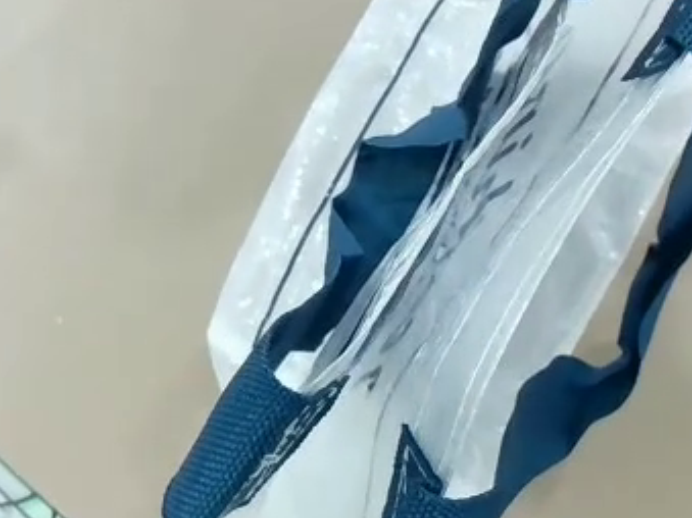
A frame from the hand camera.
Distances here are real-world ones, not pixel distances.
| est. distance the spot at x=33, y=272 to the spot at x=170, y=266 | 113mm. |
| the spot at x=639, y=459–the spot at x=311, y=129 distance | 232mm. |
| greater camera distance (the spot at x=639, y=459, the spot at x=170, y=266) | The spot at x=170, y=266. |
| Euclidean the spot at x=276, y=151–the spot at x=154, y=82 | 101mm. |
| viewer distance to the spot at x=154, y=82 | 429mm. |
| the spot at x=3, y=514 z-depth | 637mm. |
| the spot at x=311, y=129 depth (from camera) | 384mm. |
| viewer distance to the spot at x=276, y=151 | 391mm. |
